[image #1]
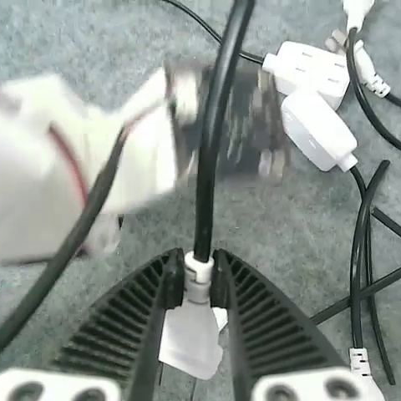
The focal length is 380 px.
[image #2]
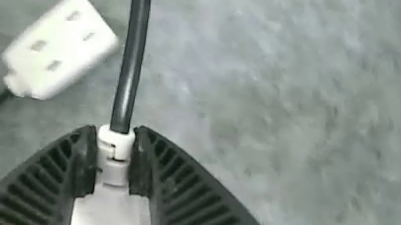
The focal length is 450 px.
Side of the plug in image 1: right.
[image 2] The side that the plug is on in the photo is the left.
